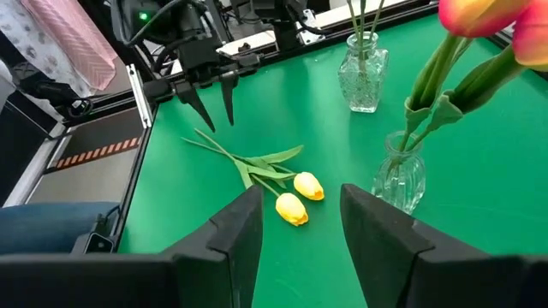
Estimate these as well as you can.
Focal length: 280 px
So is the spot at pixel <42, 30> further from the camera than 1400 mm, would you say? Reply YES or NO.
YES.

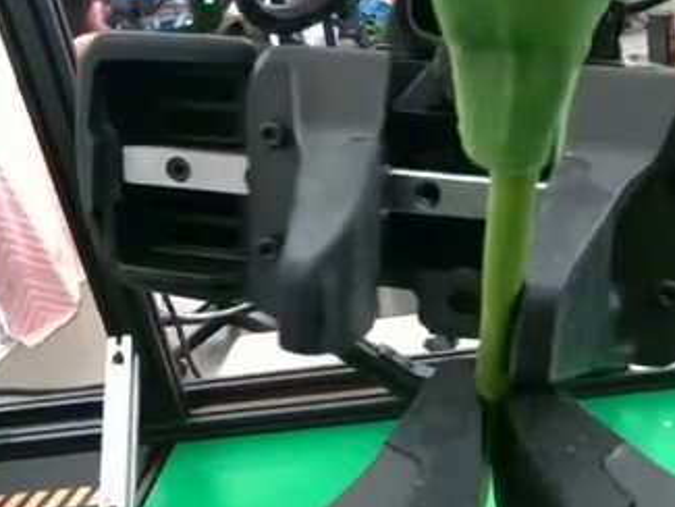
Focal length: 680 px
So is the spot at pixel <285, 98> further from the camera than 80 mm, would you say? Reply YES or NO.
YES.

